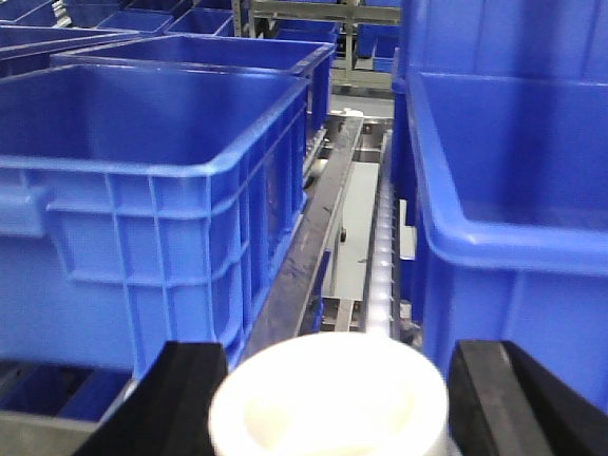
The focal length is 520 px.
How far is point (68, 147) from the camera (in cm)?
66.6
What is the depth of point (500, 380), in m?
0.094
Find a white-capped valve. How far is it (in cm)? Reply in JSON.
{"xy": [329, 428], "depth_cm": 9.7}
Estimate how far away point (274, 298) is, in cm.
47.6
